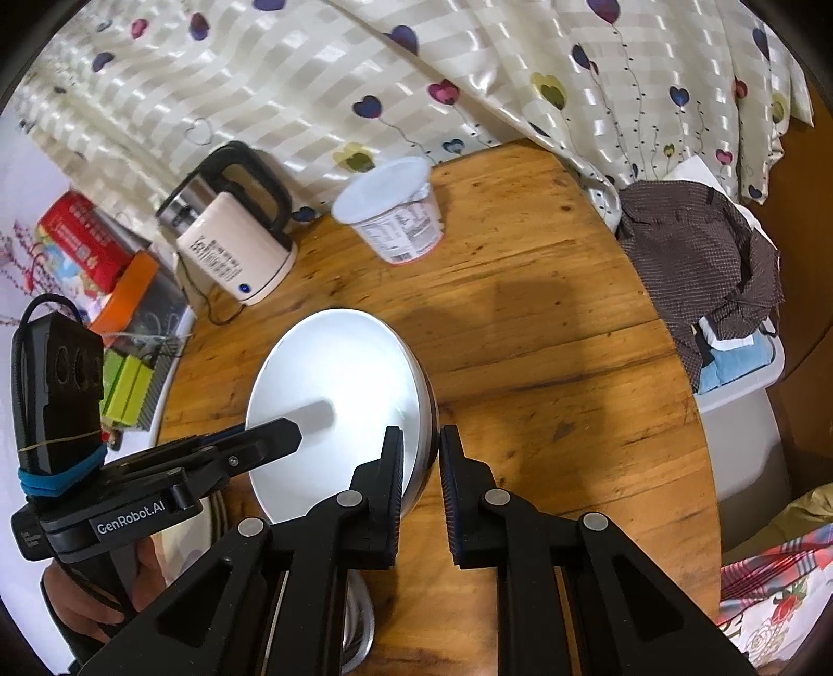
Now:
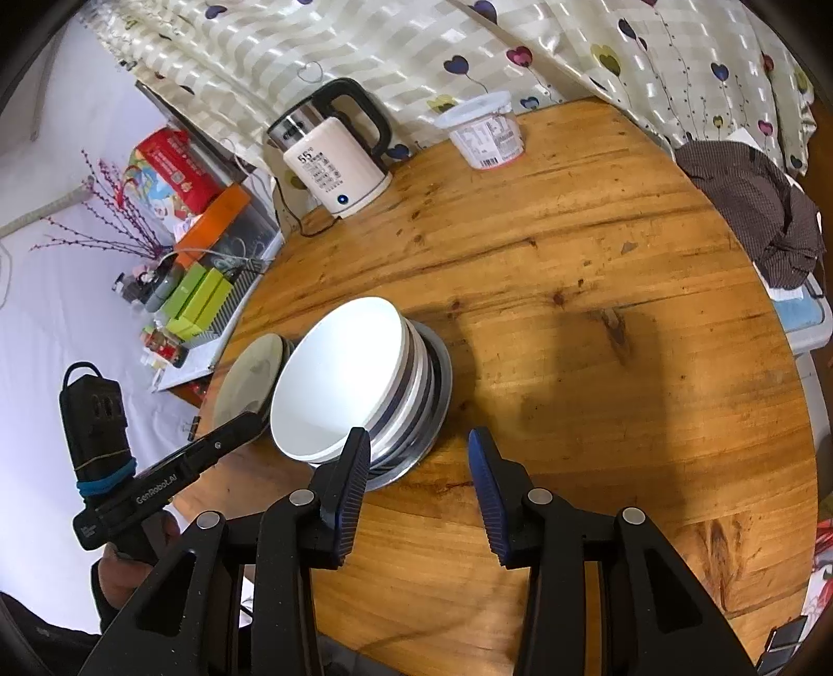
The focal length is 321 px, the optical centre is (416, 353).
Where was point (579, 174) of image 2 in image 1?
[510, 289]
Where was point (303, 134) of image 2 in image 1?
[195, 216]
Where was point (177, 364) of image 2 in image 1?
[115, 448]
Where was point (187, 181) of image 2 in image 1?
[92, 256]
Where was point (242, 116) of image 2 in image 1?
[138, 183]
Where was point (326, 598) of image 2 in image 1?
out of view
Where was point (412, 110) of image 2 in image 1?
[317, 168]
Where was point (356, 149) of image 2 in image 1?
[254, 228]
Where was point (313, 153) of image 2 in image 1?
[206, 241]
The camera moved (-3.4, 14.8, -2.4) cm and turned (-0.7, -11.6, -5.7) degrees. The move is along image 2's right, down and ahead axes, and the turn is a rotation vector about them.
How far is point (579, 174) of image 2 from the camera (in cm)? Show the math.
Same point in image 1: (510, 289)
Lens distortion: too large to triangulate
Depth by eye ≈ 28.3 cm
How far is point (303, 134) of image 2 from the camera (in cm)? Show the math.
Same point in image 1: (195, 216)
Lens distortion: too large to triangulate
Depth by eye ≈ 43.7 cm
